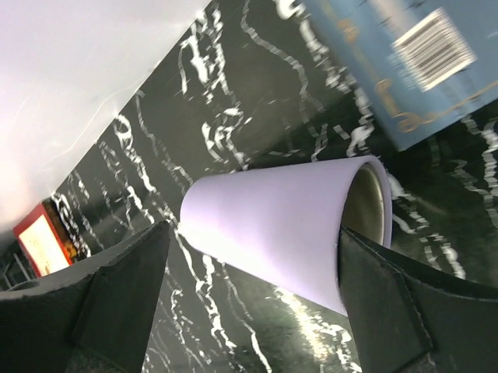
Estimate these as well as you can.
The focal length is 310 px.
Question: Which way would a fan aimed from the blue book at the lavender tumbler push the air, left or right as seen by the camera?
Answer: Left

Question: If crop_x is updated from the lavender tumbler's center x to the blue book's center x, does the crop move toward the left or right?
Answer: Right

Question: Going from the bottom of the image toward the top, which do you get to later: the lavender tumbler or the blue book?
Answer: The blue book

